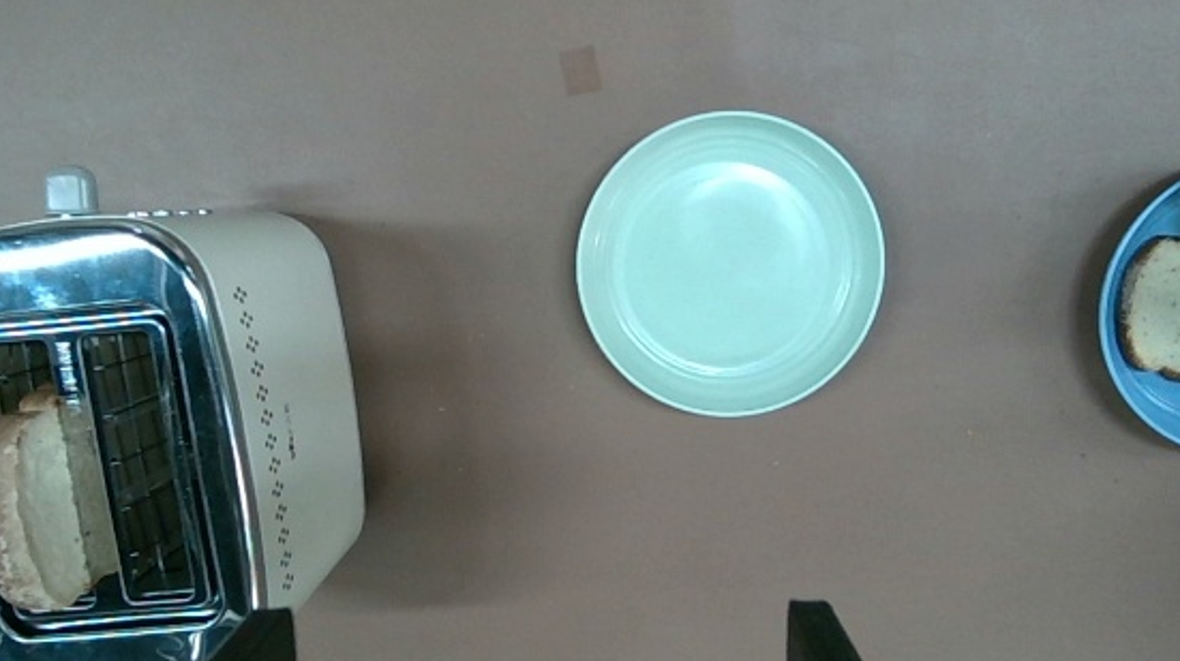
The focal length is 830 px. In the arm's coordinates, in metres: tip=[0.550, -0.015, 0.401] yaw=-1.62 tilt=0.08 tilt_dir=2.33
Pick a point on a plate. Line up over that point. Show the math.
Plate: pixel (729, 262)
Where the gripper would land: (617, 316)
Error right in the picture ~ 0.074 m
Error up in the picture ~ 0.034 m
Picture right, in the arm's axes = (cos(yaw), sin(yaw)) = (cos(-1.62), sin(-1.62)) = (-0.049, -0.999)
Picture up, in the arm's axes = (-sin(yaw), cos(yaw)) = (0.999, -0.049)
Move = error right * picture right + error up * picture up = 0.074 * (-0.049, -0.999) + 0.034 * (0.999, -0.049) = (0.030, -0.076) m
Goal = tip + move = (0.550, -0.015) + (0.030, -0.076) = (0.580, -0.091) m
Distance to move = sqrt(0.030**2 + (-0.076)**2) = 0.082 m
Lined up before moving (within 0.02 m)? 0.082 >= 0.02, so no
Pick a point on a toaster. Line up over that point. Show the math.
Toaster: pixel (180, 326)
Where the gripper would land: (617, 316)
Error right in the picture ~ -0.202 m
Error up in the picture ~ 0.025 m
Picture right, in the arm's axes = (cos(yaw), sin(yaw)) = (cos(-1.62), sin(-1.62)) = (-0.049, -0.999)
Picture up, in the arm's axes = (-sin(yaw), cos(yaw)) = (0.999, -0.049)
Move = error right * picture right + error up * picture up = -0.202 * (-0.049, -0.999) + 0.025 * (0.999, -0.049) = (0.035, 0.201) m
Goal = tip + move = (0.550, -0.015) + (0.035, 0.201) = (0.585, 0.186) m
Distance to move = sqrt(0.035**2 + 0.201**2) = 0.204 m
Lined up before moving (within 0.02 m)? 0.204 >= 0.02, so no
